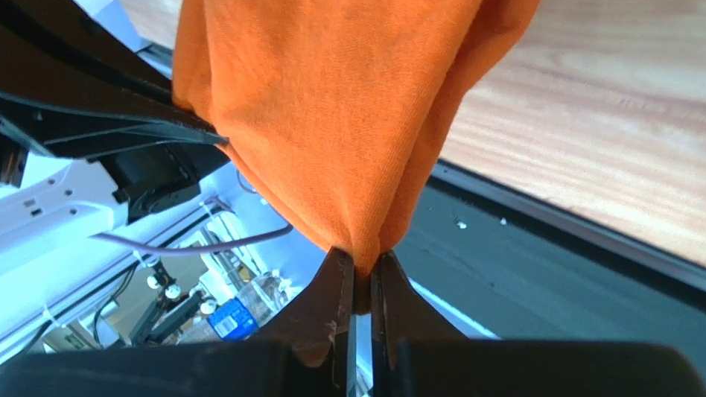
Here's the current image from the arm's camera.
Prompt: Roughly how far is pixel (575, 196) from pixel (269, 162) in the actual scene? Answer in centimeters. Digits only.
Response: 13.4

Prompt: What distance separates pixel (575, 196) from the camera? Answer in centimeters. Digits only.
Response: 20.8

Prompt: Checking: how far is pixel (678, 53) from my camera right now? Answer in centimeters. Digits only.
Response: 14.0

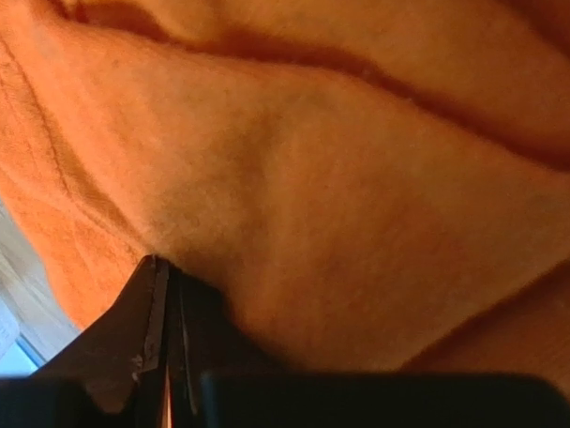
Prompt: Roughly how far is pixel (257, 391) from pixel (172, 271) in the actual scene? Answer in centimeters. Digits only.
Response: 9.3

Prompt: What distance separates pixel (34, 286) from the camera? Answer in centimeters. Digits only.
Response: 39.8

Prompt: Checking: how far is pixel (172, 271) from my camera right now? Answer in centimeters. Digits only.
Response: 12.4

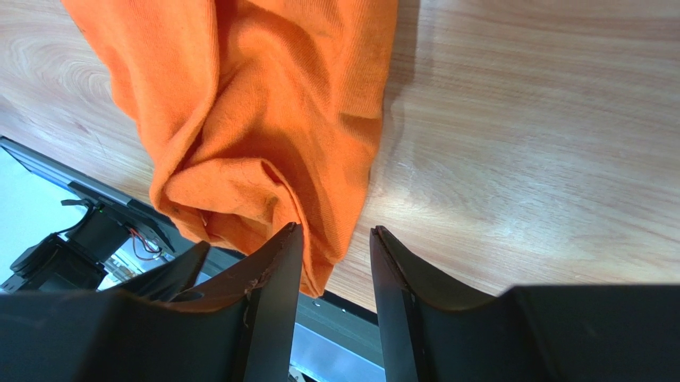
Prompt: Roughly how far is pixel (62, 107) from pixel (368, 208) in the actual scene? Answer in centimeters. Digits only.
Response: 30.3

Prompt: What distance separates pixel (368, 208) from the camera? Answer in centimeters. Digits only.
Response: 18.3

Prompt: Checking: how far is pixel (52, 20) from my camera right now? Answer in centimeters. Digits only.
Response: 20.4

